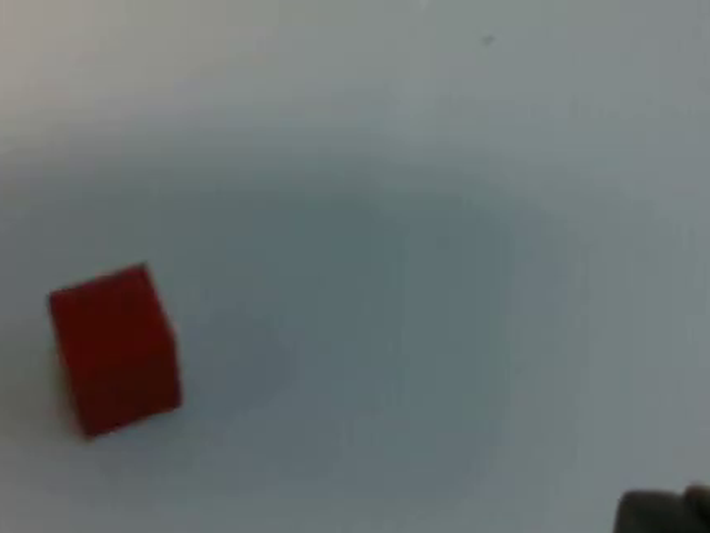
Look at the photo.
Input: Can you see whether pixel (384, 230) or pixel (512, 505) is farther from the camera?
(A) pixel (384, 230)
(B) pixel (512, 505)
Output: (A) pixel (384, 230)
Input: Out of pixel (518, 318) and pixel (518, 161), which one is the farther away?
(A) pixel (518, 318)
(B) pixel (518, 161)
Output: (B) pixel (518, 161)
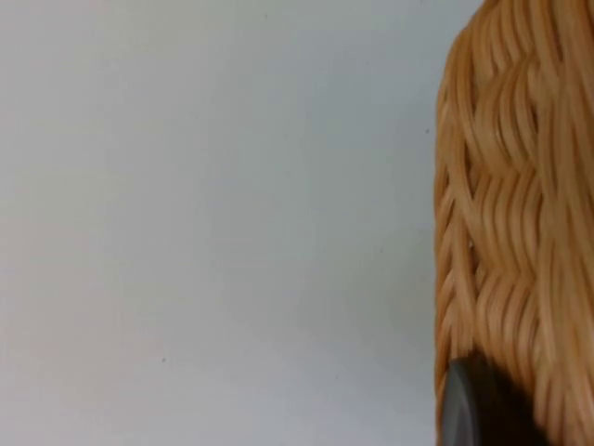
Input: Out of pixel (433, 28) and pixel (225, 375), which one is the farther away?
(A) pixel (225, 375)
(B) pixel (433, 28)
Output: (B) pixel (433, 28)
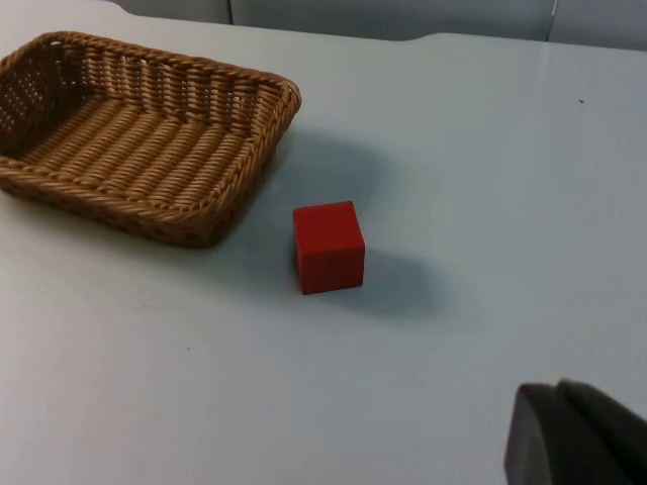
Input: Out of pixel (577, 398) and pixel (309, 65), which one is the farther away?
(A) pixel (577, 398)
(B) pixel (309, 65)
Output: (B) pixel (309, 65)
